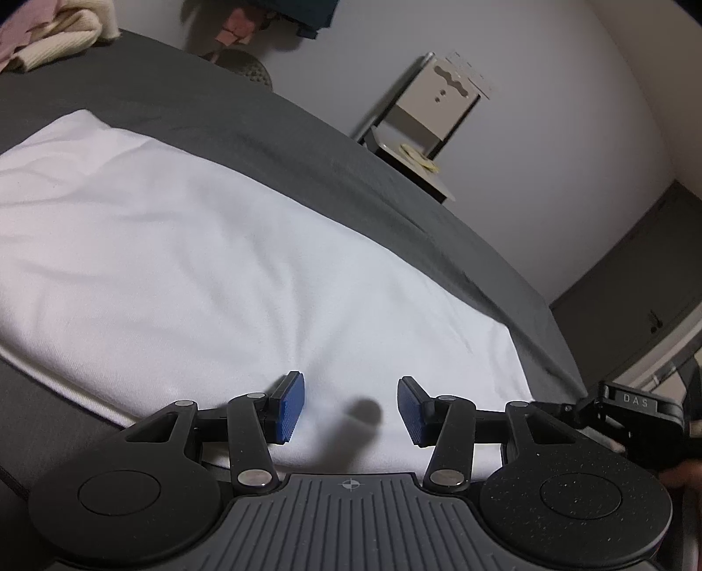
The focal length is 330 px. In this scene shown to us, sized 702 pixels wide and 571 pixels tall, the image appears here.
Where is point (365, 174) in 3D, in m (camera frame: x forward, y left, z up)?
(0.446, -0.020, 0.185)

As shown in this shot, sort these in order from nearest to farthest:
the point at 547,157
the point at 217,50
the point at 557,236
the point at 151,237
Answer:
the point at 151,237, the point at 217,50, the point at 547,157, the point at 557,236

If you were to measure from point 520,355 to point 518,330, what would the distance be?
0.07 metres

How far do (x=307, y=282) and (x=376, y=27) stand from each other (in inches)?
64.56

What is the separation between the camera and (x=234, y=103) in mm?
344

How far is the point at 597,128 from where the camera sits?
1428 millimetres

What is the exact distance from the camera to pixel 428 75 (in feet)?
4.20

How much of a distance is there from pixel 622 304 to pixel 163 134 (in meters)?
2.72

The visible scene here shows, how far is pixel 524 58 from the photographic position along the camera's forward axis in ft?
3.97

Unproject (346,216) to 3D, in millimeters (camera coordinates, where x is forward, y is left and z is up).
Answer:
(304, 4, 82)

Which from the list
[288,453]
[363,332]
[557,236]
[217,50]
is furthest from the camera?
[557,236]

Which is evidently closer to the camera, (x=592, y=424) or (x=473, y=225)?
(x=592, y=424)

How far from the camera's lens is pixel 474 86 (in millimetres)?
1347

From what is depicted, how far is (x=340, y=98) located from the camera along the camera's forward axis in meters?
1.41

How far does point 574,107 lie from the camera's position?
1367mm

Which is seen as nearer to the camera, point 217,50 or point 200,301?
point 200,301

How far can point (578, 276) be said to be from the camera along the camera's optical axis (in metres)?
2.22

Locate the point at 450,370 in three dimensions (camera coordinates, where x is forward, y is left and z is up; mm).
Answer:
(208, -66, -44)

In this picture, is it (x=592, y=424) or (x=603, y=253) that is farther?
(x=603, y=253)

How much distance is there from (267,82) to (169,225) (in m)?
1.58

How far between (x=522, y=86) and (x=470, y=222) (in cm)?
91.7

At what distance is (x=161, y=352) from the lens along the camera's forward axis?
0.11m

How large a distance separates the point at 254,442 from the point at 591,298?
9.177 feet
